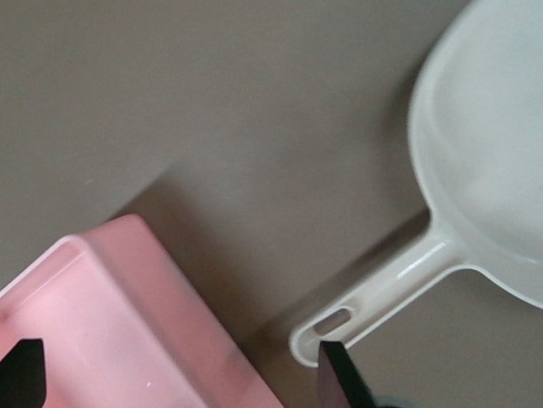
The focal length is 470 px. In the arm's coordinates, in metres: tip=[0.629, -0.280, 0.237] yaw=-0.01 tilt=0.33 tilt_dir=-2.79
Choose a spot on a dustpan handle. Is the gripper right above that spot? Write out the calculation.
Dustpan handle: pixel (376, 301)
Spot straight below the gripper: (286, 208)
Gap right in the picture ≈ 0.076 m
Gap up in the picture ≈ -0.072 m
Picture right, in the arm's axes = (cos(yaw), sin(yaw)) = (cos(-0.01), sin(-0.01)) = (1.000, -0.010)
Picture up, in the arm's axes = (-sin(yaw), cos(yaw)) = (0.010, 1.000)
Move = gap right * picture right + gap up * picture up = 0.076 * (1.000, -0.010) + (-0.072) * (0.010, 1.000) = (0.075, -0.073) m
Goal = tip + move = (0.629, -0.280) + (0.075, -0.073) = (0.704, -0.353) m
Distance to move = sqrt(0.075^2 + (-0.073)^2) = 0.105 m
Lined up (within 0.02 m)? 0.105 >= 0.02, so no
